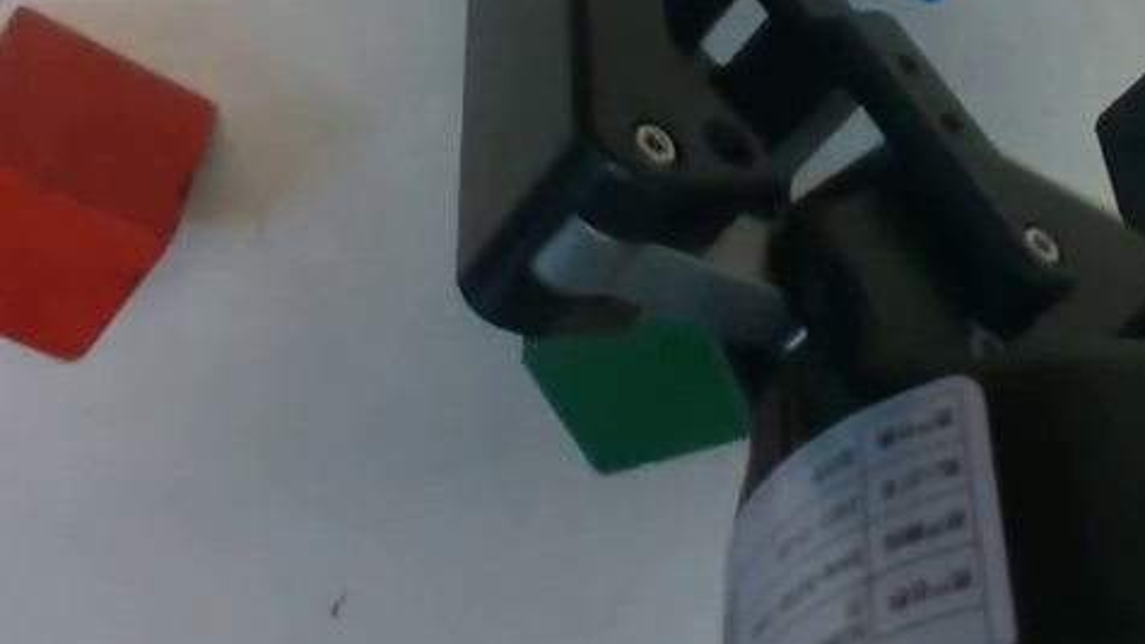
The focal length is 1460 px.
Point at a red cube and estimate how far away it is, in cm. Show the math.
Location: (104, 143)
Edges: (11, 337), (117, 54)
Apparent span = √((117 − 11)² + (337 − 54)²) = 302 px
Physical span ≈ 6.7 cm
Distance = focal length × physical span ÷ apparent span = 1460 × 6.7 ÷ 302 = 32.4 cm
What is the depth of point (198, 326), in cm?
40.3
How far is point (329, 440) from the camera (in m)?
0.438
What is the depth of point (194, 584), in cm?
48.0
